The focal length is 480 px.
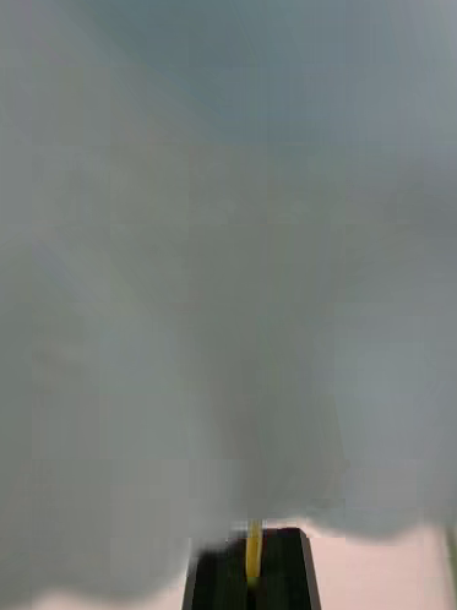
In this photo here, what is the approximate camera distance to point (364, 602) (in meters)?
0.28

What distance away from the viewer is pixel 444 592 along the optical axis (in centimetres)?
26.5

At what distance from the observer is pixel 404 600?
0.27 m

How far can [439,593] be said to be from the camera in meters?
0.27
